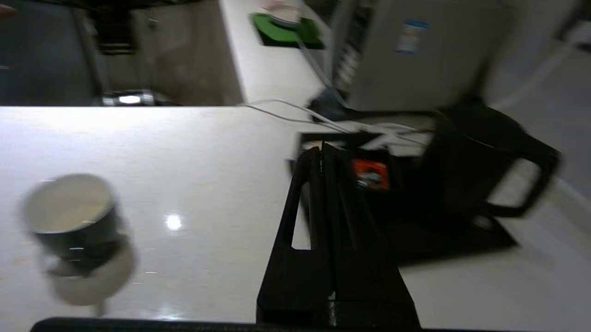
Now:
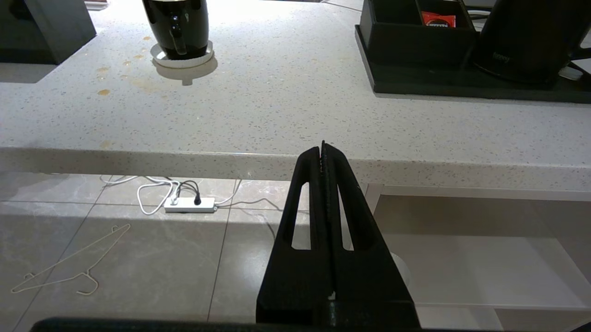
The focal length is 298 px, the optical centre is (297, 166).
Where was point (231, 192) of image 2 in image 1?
hidden
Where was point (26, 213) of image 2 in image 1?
out of view
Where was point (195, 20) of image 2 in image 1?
[104, 224]
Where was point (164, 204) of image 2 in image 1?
hidden
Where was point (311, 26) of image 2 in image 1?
[240, 157]
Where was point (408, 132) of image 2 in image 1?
out of view
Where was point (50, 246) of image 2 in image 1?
out of view
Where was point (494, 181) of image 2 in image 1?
out of view
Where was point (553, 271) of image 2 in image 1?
out of view
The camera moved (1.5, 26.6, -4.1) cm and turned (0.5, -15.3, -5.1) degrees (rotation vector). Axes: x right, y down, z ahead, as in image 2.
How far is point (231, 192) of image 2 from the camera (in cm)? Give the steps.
Match in image 1: hidden, so can't triangulate
Estimated depth ≈ 134.3 cm
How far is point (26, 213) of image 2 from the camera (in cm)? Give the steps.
Match in image 1: out of view, so can't triangulate
Estimated depth ≈ 124.1 cm
